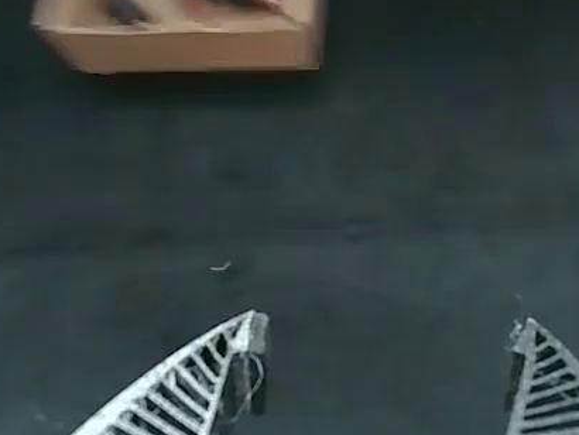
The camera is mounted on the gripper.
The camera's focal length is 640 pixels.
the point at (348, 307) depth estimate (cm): 33.3
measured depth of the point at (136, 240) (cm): 38.1
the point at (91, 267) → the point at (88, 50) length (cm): 13.6
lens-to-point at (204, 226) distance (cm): 37.5
